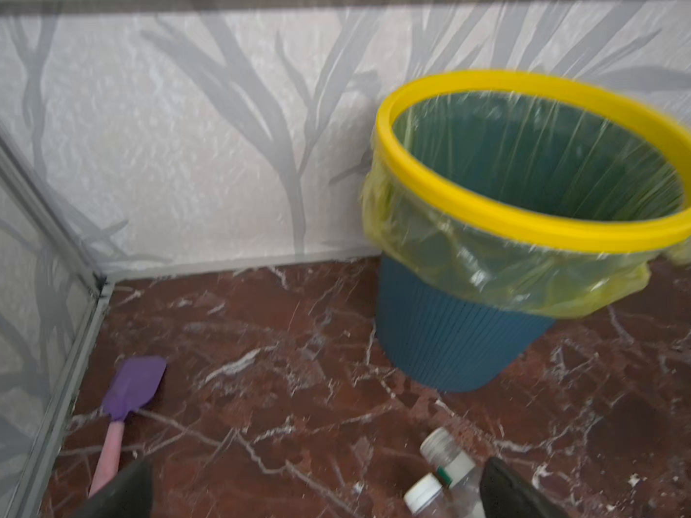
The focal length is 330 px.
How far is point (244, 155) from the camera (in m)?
0.505
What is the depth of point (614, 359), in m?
0.491
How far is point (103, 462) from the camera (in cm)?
38.2
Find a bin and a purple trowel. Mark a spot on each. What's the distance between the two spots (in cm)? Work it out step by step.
Bin: pixel (534, 184), depth ≈ 41.3 cm
Purple trowel: pixel (137, 379), depth ≈ 46.0 cm
Gap in the image plane ≈ 57.7 cm
Depth gap = 46.0 - 41.3 = 4.7 cm
Total distance = sqrt(gap in the image plane^2 + depth gap^2) = sqrt(57.7^2 + 4.7^2) = 57.9 cm
